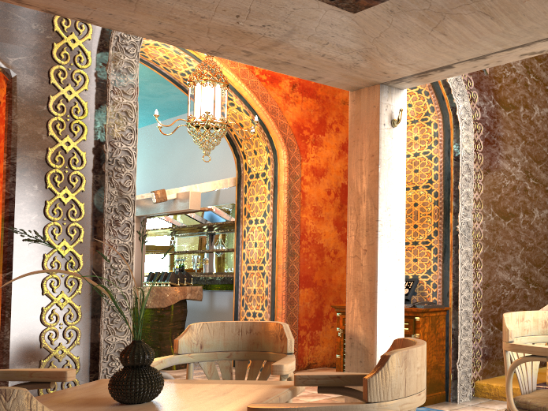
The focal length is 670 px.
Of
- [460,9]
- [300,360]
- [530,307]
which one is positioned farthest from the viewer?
[300,360]

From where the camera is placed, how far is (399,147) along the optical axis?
12.2ft

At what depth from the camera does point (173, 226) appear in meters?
12.7

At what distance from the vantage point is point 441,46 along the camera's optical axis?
3.03 meters

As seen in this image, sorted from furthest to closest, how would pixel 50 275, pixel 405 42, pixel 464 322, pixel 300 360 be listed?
1. pixel 300 360
2. pixel 464 322
3. pixel 50 275
4. pixel 405 42

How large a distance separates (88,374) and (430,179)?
4213mm

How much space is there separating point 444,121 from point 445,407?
314 cm

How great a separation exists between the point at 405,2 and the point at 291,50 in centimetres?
63

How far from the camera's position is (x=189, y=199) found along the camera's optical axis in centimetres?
1000

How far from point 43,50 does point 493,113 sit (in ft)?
16.2

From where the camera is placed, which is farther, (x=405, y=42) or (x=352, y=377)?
(x=405, y=42)

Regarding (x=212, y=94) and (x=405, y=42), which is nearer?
(x=405, y=42)

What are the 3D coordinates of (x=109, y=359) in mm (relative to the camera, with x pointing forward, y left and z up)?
(4857, 1068, -1047)

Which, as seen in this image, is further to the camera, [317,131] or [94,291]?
[317,131]

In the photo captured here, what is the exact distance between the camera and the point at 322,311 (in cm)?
1014

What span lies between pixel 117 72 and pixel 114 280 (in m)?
1.43

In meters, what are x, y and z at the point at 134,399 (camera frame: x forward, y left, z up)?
(2.66, 0.50, -0.73)

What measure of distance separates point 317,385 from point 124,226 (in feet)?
8.30

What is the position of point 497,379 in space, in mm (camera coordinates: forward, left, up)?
(7302, -2556, -2004)

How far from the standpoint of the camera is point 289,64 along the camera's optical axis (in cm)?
341

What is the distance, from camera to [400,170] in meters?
3.72

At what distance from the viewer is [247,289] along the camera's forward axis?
33.9 feet

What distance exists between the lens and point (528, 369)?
160 inches
